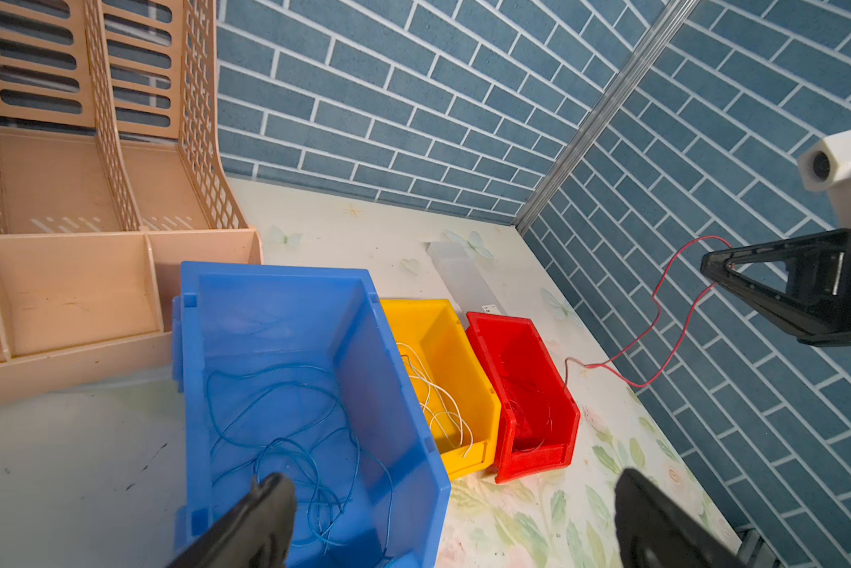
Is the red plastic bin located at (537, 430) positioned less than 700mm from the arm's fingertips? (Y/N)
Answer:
Y.
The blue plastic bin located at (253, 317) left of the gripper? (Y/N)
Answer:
Y.
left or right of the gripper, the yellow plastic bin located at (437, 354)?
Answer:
left
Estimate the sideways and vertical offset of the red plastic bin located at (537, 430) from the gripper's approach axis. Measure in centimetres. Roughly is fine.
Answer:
11 to the right, 29 down
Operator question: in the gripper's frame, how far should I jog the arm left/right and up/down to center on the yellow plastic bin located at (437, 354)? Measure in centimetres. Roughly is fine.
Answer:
2 to the left, 19 down
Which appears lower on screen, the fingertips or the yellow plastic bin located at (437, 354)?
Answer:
The fingertips.
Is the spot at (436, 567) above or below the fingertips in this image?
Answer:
Below.
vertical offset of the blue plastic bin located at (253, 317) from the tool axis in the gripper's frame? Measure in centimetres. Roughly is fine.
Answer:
8 down
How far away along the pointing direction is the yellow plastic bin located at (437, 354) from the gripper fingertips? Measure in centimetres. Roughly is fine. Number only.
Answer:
29
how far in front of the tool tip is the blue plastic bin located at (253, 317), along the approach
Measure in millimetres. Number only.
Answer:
202
